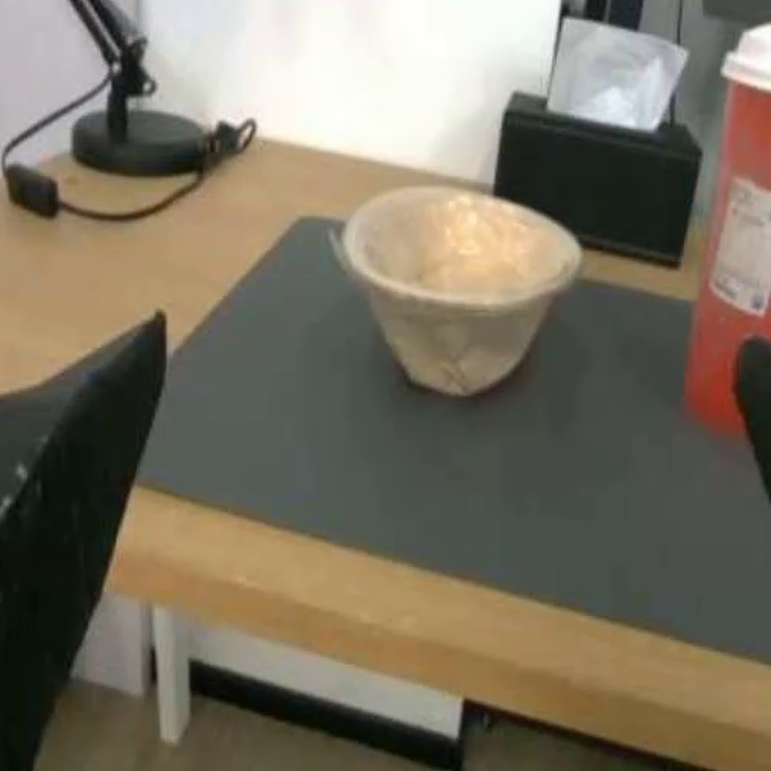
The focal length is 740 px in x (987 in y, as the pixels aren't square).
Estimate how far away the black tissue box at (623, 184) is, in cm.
72.9
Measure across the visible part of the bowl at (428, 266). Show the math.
Real size ≈ 13.1 cm
Edges: (351, 217), (534, 334)
Apparent size = √((534 - 351)² + (334 - 217)²) = 217 px
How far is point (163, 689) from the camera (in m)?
1.224
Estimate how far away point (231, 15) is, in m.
0.939
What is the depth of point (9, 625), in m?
0.085
